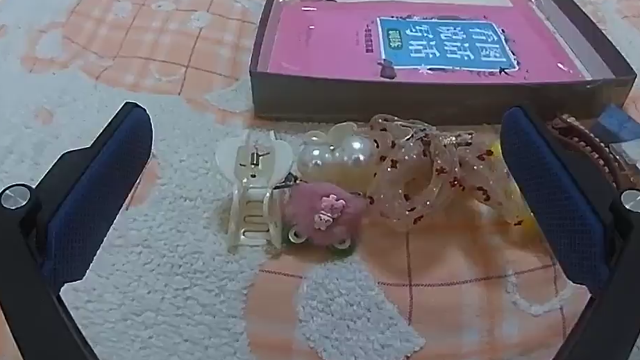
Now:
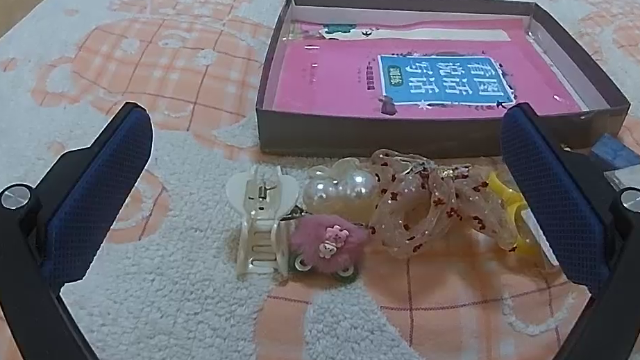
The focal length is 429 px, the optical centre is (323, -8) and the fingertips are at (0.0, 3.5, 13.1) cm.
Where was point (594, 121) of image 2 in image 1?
[599, 91]
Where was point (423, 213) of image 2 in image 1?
[424, 182]
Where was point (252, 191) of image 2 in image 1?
[244, 158]
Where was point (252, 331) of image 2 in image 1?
[243, 308]
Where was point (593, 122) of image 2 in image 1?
[598, 92]
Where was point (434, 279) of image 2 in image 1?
[434, 254]
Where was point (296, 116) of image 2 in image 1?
[291, 78]
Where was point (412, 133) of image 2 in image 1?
[412, 98]
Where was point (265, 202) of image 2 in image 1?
[258, 170]
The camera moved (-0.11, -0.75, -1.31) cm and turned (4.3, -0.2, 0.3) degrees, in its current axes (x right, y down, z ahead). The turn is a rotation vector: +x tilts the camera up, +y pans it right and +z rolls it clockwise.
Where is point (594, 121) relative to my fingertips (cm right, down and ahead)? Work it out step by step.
In image 1: (599, 91)
Lens distortion: too large to triangulate
Depth by eye ~ 27.8 cm
Right of the camera ~ 21.4 cm
Down from the camera ~ 10.2 cm
From the fingertips = (right, down, depth) - fingertips = (21.4, 10.2, 27.8) - (0.0, 3.5, 13.1) = (21.4, 6.7, 14.7) cm
Would closing now pinch that exact spot? no
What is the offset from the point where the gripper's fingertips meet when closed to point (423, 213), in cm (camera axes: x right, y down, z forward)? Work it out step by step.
In image 1: (424, 182)
Lens distortion: too large to triangulate
Depth by eye ~ 19.0 cm
Right of the camera ~ 5.0 cm
Down from the camera ~ 11.1 cm
From the fingertips = (right, down, depth) - fingertips = (5.0, 11.1, 19.0) - (0.0, 3.5, 13.1) = (5.0, 7.6, 5.9) cm
Would closing now pinch that exact spot? no
